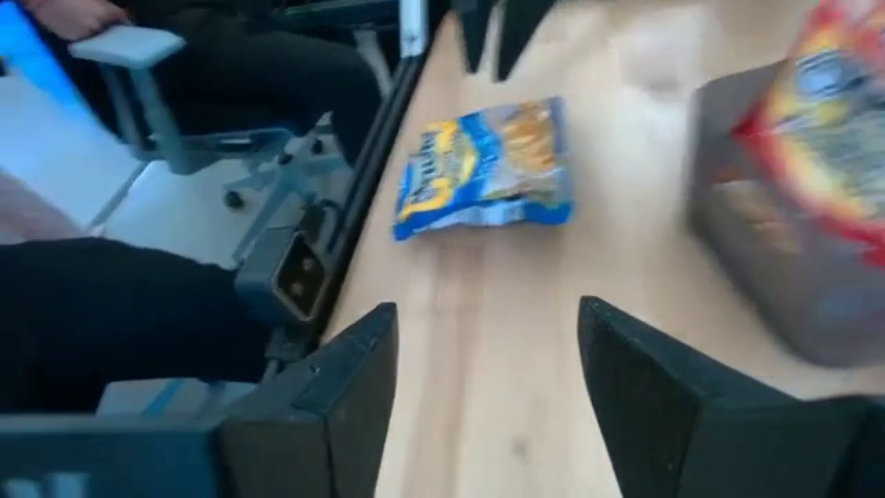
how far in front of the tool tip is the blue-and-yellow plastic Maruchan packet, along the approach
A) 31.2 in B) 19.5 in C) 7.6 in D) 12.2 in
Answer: C
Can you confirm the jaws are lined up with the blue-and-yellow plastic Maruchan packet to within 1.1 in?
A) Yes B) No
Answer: A
